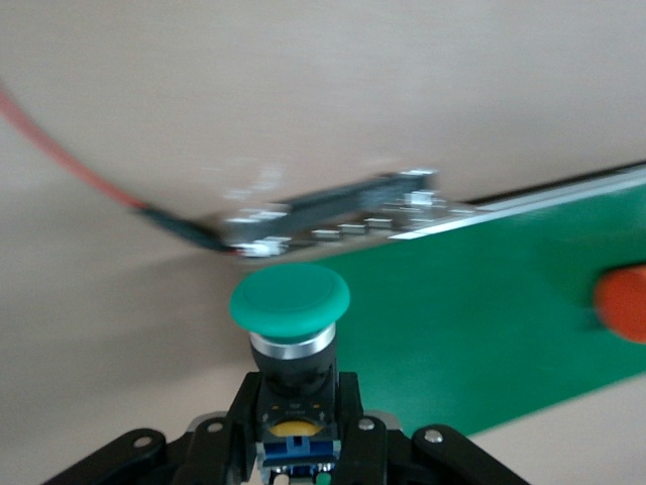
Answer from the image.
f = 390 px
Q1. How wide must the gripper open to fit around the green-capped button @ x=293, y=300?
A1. 3.6 centimeters

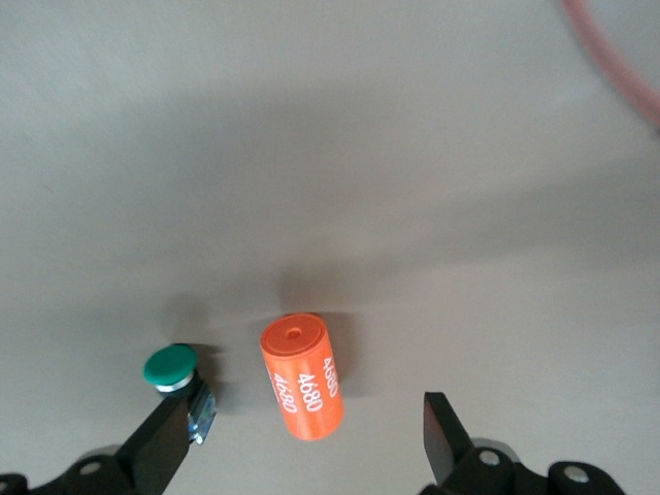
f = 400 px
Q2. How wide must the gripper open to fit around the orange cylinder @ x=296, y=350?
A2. 4.4 centimeters

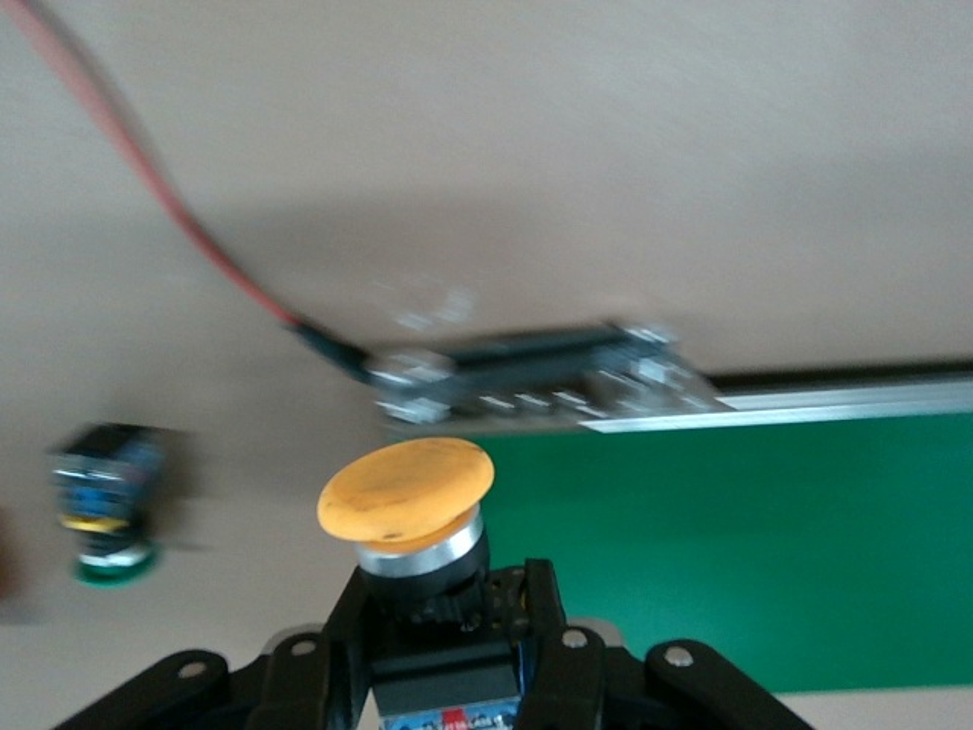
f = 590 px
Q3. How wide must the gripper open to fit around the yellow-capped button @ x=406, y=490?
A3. 4.0 centimeters

